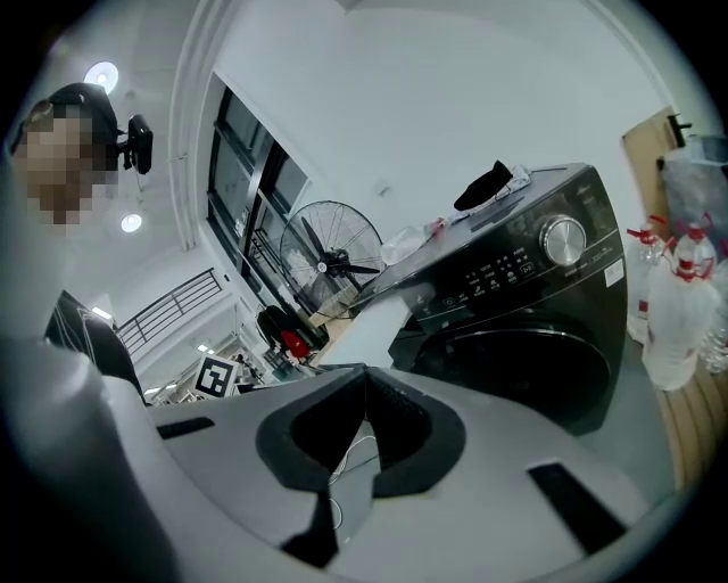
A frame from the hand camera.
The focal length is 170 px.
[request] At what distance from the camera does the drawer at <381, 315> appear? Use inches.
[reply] The depth is 15.1in.
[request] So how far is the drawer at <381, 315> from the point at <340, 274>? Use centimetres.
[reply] That's roughly 81.1cm.
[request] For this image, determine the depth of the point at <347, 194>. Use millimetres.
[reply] Close to 1140mm.
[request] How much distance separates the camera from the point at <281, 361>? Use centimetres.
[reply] Looks like 369.3cm.
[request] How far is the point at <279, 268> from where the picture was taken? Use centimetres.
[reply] Around 284.1cm.
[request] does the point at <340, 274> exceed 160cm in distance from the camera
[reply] no
